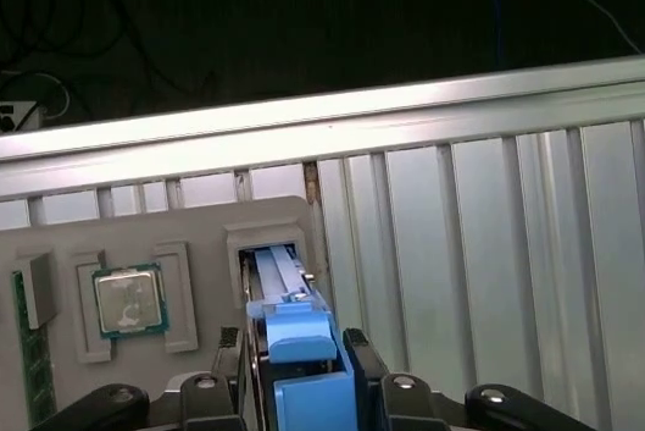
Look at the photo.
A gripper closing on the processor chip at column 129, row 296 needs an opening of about 3.5 centimetres.
